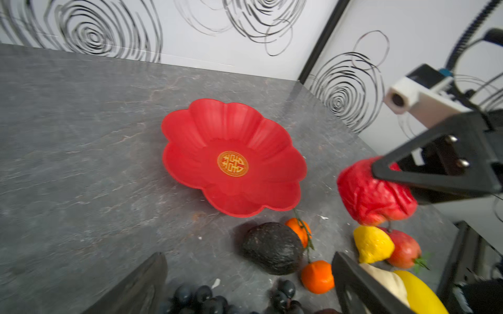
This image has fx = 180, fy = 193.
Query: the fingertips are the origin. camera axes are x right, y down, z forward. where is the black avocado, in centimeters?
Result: (2.6, 4.5, 11.3)
